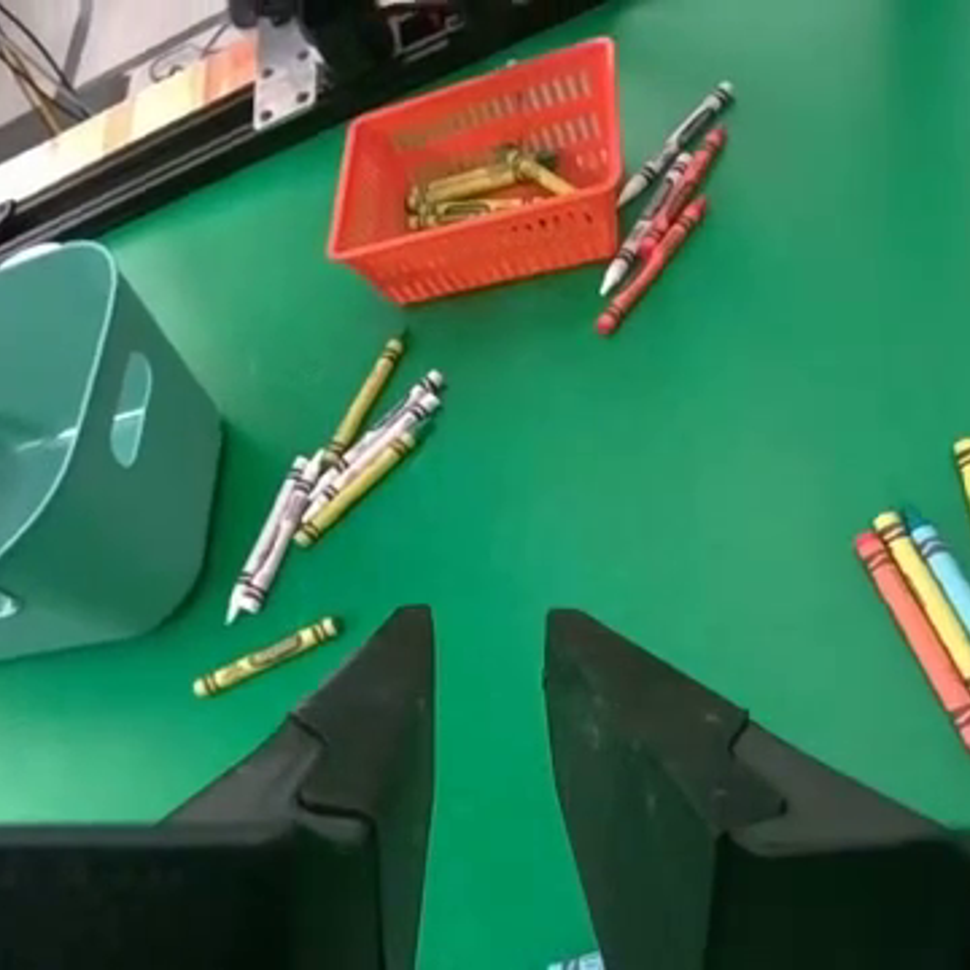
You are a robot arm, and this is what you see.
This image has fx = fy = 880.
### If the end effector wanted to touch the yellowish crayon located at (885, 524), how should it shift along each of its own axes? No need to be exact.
16 cm right, 6 cm down and 20 cm forward

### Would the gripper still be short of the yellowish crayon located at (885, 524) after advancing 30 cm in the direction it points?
no

